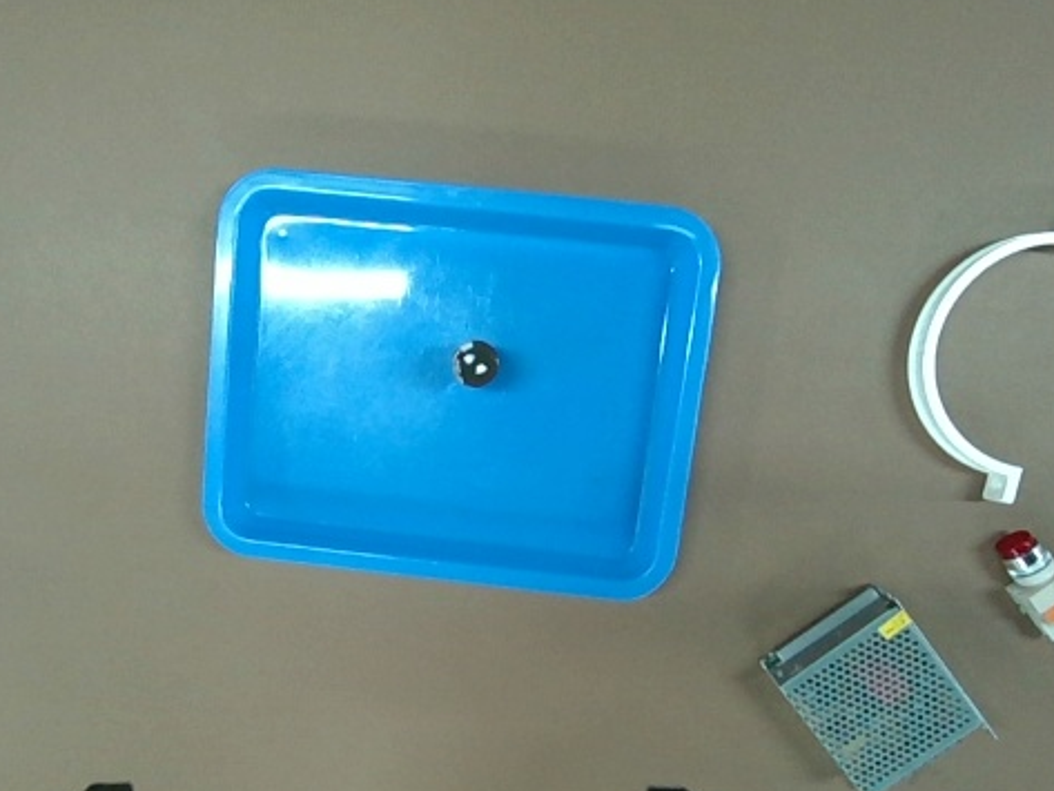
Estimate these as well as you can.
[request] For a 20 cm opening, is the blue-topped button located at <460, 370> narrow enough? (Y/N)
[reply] N
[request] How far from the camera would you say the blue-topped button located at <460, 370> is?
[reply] 56.3 cm
